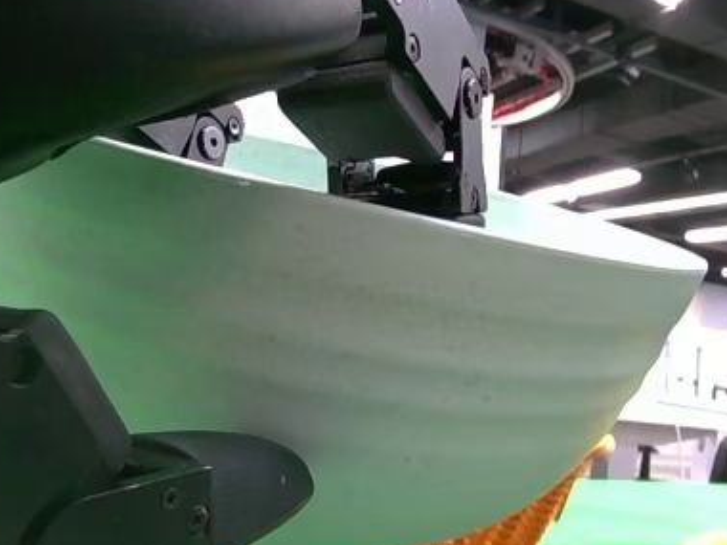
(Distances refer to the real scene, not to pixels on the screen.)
Pixel (x=395, y=20) lies at a distance from pixel (x=280, y=31) of about 0.05 m.
Pixel (x=697, y=14) has a depth from the camera of 3.52 m.
Between pixel (x=542, y=35) and pixel (x=395, y=20), the one that comes first in depth is pixel (x=395, y=20).
The scene depth at pixel (x=366, y=343) is 0.14 m.
